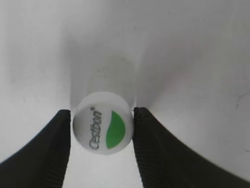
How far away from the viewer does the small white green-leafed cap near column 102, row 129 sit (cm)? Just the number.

10.9

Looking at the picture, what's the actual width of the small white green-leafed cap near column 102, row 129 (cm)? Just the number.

3.0

